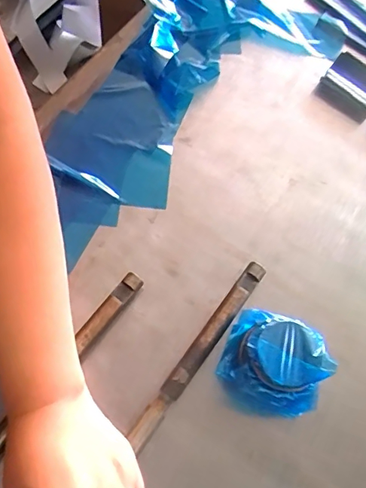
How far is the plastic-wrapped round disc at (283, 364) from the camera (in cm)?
36.1
